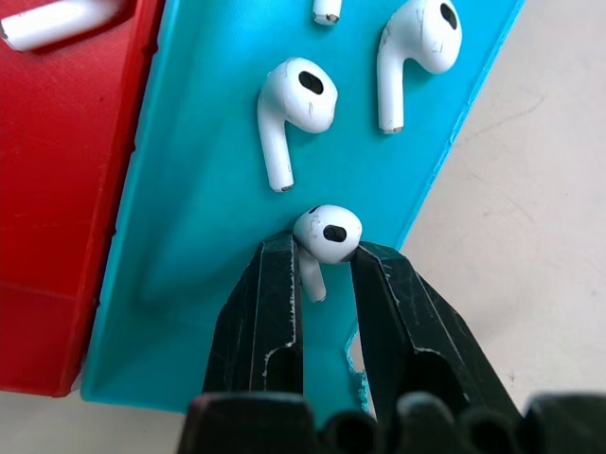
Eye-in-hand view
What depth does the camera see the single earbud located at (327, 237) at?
8.9 cm
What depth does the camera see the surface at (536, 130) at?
11.7 cm
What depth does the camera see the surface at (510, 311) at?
14.0 cm
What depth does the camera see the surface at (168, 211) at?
9.5 cm
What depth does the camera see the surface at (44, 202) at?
9.4 cm
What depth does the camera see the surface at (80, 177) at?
9.3 cm
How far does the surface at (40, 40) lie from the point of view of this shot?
7.8 cm
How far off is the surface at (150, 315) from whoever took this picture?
10.4 cm
